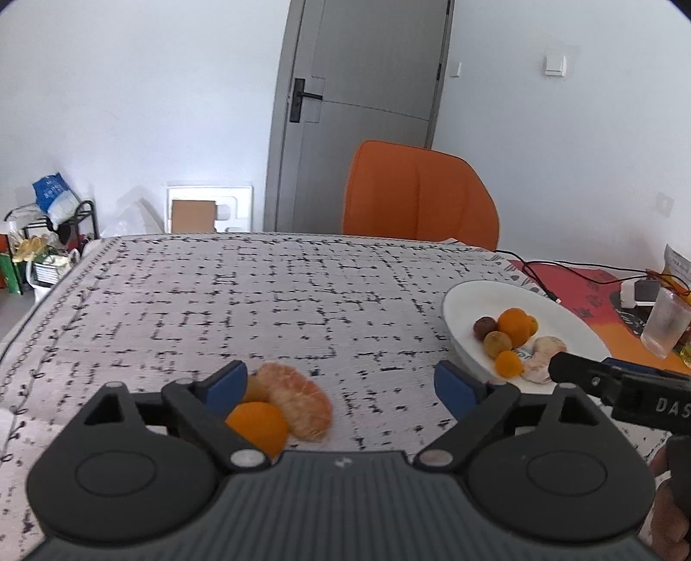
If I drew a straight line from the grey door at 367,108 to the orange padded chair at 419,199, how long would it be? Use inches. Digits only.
38.1
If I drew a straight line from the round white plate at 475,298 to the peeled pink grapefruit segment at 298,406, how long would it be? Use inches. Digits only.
9.1
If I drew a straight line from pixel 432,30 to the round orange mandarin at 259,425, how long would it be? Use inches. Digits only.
77.1
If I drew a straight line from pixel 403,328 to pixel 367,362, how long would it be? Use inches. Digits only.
2.6
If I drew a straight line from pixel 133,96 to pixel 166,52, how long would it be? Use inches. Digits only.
11.0
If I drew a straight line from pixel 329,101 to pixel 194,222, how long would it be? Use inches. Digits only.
36.3
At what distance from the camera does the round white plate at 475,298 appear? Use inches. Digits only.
13.2
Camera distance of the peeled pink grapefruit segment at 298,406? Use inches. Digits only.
7.9
